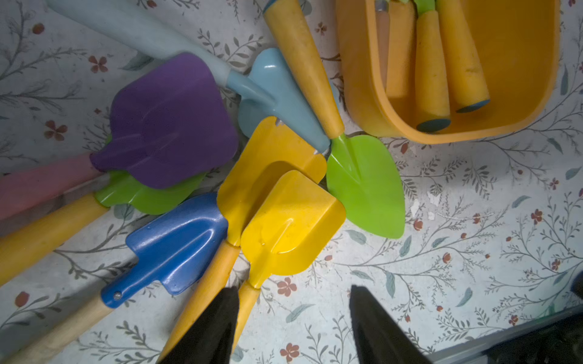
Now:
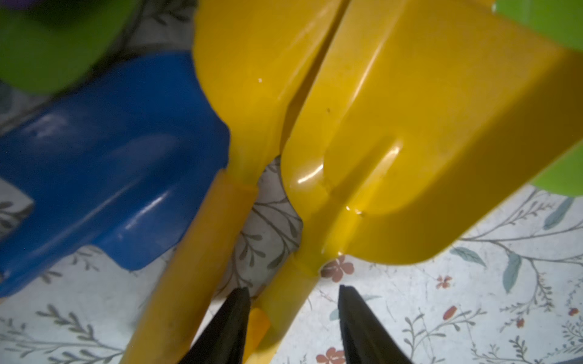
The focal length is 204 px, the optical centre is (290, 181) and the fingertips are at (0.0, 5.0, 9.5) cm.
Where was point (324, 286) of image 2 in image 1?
[281, 299]
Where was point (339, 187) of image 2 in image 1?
[268, 242]
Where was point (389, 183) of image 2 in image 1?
[289, 239]
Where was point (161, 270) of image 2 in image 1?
[188, 295]
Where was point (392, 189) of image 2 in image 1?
[290, 241]
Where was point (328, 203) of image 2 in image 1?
[263, 250]
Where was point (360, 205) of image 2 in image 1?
[277, 249]
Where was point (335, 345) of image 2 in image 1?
[291, 341]
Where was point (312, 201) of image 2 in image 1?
[255, 250]
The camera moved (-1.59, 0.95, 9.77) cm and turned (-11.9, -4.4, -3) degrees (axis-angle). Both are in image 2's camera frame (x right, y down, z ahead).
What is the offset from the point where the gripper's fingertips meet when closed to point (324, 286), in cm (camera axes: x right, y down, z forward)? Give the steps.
Same point in image 1: (281, 299)
Lens distortion: small, but non-square pixels can throw off triangulation
Depth ≈ 10.7 cm
Right of the camera ≈ 1.8 cm
Down from the camera ≈ 5.2 cm
Offset = (right, down, depth) − fingertips = (1.8, 5.2, 10.7) − (0.0, 5.0, 9.5) = (1.8, 0.2, 1.2) cm
If I closed now, would that point be between the fingertips? maybe
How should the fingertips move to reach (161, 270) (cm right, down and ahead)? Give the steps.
Same point in image 1: (188, 295)
Lens distortion: small
Corrected for the turn = (188, 295) rotated by (11.9, 4.4, 3) degrees = (210, 238)
Disparity in x = 210 − 161 = 49 px
Pixels from centre = 210 − 290 = -80 px
Depth = (focal length × move right − pixels from centre × move ahead) / disparity = (204 × (-1.59) − (-80) × 9.77) / 49 = (-324.36 − (-781.6)) / 49 = 457.24 / 49 = 9.3 cm
Right of the camera ≈ -5.9 cm
Down from the camera ≈ 3.8 cm
Offset = (right, down, depth) − fingertips = (-5.9, 3.8, 9.3) − (0.0, 5.0, 9.5) = (-5.9, -1.2, -0.2) cm
If I closed now, would that point be between the fingertips? no
